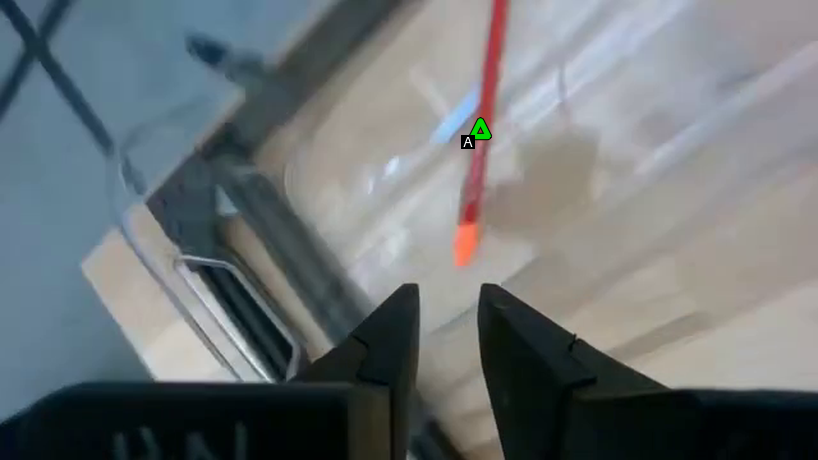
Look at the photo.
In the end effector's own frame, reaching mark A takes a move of 2.8 centimetres to the right, 3.2 centimetres up and 14.1 centimetres forward.
